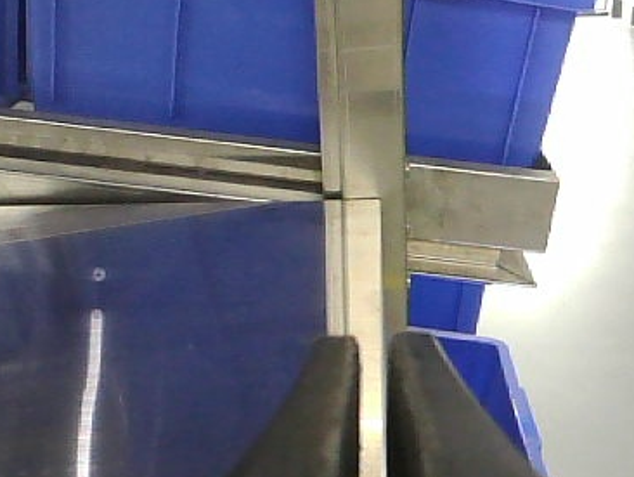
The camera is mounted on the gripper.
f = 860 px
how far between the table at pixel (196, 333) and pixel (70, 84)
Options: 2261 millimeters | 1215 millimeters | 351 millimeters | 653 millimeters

351 millimeters

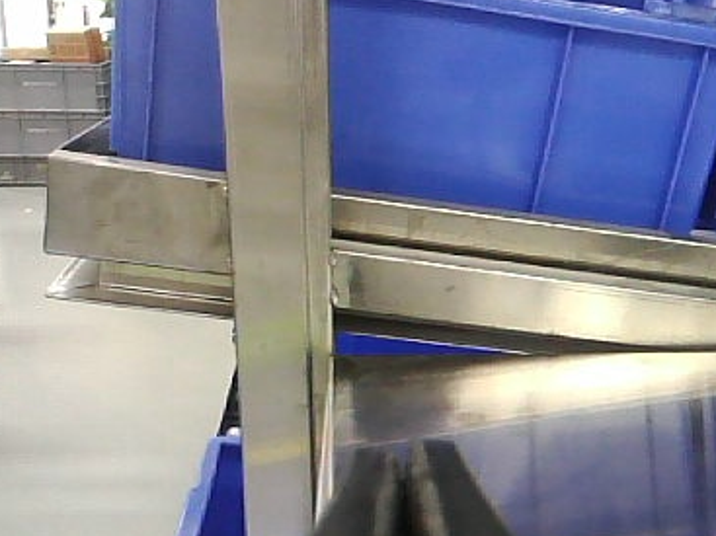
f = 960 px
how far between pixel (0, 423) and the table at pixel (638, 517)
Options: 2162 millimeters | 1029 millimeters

2162 millimeters

